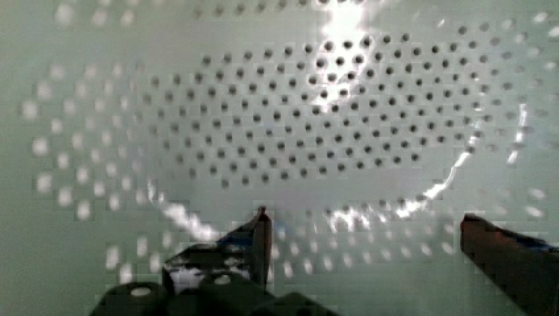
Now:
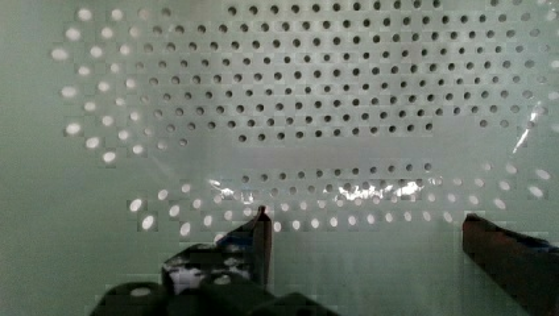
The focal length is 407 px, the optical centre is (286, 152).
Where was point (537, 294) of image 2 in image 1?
on the gripper
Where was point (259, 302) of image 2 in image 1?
on the gripper
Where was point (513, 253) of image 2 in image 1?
on the gripper
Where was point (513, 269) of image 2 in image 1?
on the gripper
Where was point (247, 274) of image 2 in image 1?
on the gripper
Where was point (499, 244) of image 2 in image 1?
on the gripper
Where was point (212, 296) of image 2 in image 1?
on the gripper
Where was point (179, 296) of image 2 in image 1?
on the gripper
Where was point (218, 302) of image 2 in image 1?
on the gripper
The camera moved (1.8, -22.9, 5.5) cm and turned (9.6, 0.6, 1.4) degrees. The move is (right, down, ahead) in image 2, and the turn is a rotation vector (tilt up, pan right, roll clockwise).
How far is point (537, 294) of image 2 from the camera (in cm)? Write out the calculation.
In image 1: it moves with the camera, so can't triangulate
Estimated depth ≈ 12.2 cm
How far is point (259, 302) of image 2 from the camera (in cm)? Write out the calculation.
In image 1: it moves with the camera, so can't triangulate
Estimated depth ≈ 9.2 cm
